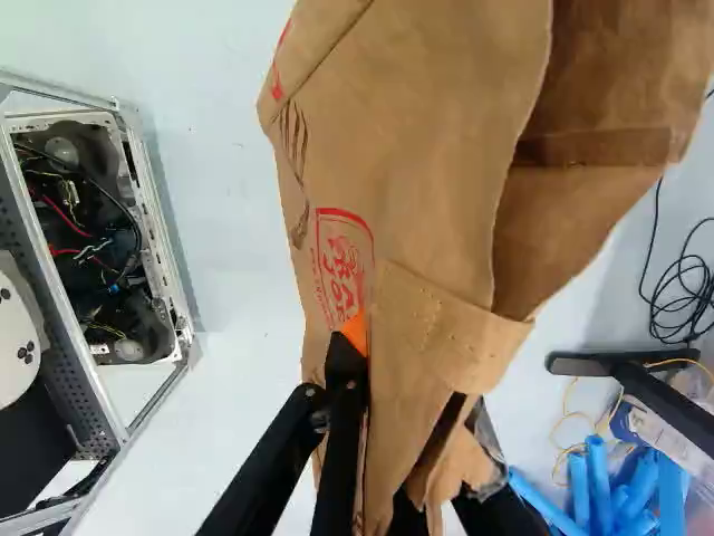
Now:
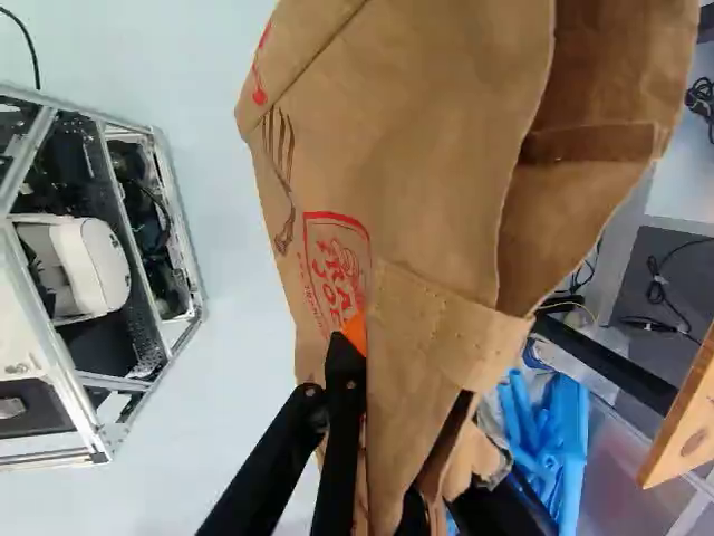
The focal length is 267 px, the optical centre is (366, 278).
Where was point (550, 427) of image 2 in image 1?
[630, 507]
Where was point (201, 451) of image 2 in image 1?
[196, 501]
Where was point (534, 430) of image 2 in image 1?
[609, 509]
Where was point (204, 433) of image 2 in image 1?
[200, 483]
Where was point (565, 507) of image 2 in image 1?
out of view
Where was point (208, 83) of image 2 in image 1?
[205, 40]
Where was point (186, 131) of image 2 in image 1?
[176, 109]
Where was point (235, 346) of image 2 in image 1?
[237, 390]
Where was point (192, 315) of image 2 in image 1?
[178, 357]
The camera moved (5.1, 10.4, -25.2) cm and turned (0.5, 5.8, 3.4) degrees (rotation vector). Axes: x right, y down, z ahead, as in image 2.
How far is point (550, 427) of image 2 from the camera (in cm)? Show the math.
Match in image 1: (630, 507)
Lens distortion: too large to triangulate
Depth ≈ 131.1 cm
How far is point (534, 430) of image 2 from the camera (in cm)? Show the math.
Match in image 1: (609, 509)
Lens distortion: too large to triangulate
Depth ≈ 131.9 cm
